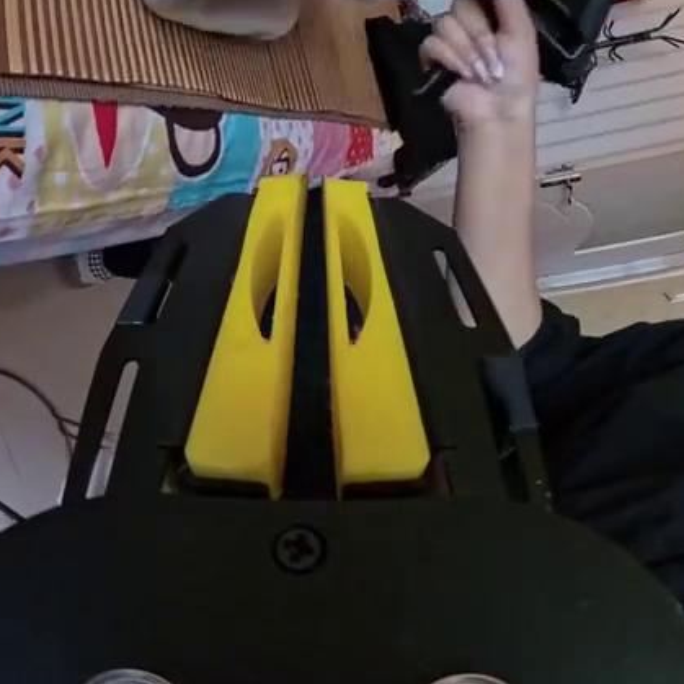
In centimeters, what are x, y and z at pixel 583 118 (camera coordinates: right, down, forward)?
(176.4, -146.2, 274.9)

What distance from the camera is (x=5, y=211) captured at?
0.271m

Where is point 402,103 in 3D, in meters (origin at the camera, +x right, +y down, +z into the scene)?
(0.133, -0.488, 0.866)

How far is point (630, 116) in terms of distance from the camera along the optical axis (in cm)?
265.9

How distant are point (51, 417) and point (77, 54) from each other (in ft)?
3.589

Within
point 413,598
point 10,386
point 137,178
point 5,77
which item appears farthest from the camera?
point 10,386

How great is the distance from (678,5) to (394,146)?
3314mm

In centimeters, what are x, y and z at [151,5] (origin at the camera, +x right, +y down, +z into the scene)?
(-18.1, -29.9, 32.2)

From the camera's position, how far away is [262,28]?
1.425 ft

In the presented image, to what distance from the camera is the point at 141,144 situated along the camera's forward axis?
0.355m

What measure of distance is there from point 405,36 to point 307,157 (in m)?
0.505

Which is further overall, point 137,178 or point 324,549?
point 137,178

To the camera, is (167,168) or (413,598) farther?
(167,168)

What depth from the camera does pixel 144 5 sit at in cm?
32.7

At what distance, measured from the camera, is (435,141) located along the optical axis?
1003mm

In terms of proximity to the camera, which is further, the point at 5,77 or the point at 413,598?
the point at 5,77

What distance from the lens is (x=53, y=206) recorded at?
11.91 inches

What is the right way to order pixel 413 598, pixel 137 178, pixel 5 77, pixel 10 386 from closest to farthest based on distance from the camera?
pixel 413 598 → pixel 5 77 → pixel 137 178 → pixel 10 386

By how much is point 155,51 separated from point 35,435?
1087mm

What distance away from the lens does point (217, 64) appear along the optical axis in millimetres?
426

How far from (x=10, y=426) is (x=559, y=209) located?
3.018 meters

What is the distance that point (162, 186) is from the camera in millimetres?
411
